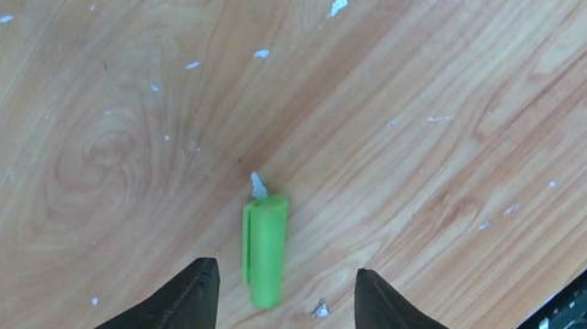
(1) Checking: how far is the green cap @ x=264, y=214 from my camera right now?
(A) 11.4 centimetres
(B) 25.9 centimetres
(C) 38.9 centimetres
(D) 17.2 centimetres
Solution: D
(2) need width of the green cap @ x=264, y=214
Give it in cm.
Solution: 1.4 centimetres
